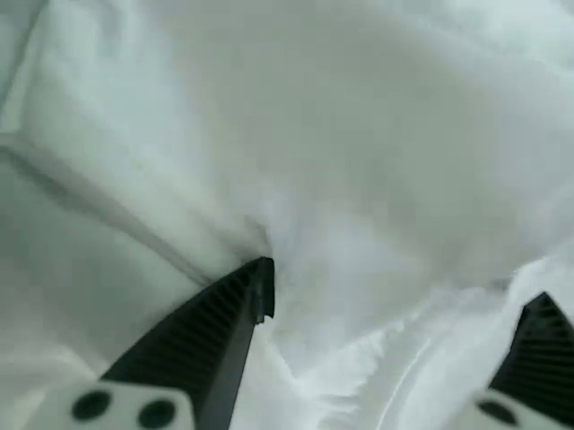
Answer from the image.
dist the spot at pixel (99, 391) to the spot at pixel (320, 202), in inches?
About 3.1in
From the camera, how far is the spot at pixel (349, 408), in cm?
About 15.7cm
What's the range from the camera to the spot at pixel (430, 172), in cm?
About 12.3cm
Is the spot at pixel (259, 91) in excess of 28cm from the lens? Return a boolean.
False
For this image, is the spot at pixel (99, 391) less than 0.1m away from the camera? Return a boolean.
True
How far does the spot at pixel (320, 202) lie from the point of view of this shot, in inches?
About 5.1in
